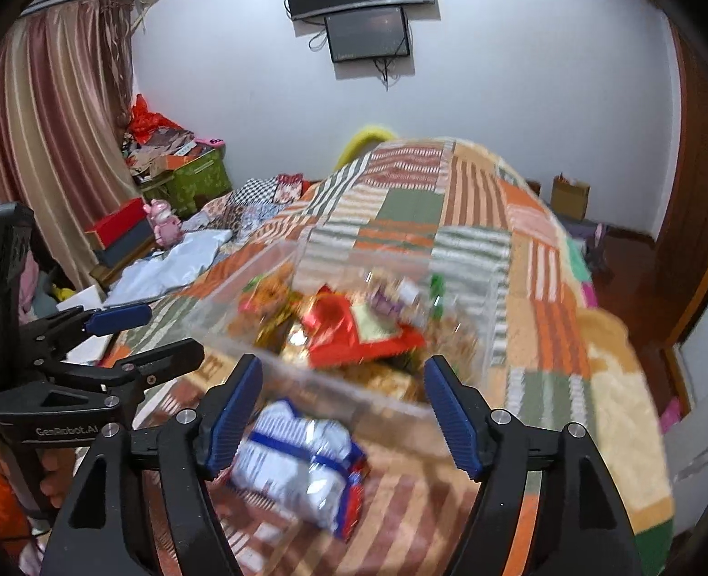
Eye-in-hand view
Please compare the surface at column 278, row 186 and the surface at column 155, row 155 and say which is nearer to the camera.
The surface at column 278, row 186
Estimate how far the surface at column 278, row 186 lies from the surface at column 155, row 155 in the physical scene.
115.4cm
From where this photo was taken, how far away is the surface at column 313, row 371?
17.9cm
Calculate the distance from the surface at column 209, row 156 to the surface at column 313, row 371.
181.1cm
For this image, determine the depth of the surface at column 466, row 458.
6.6cm
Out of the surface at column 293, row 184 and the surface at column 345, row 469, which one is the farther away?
The surface at column 293, row 184
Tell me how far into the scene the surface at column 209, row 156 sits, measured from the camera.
148.4cm
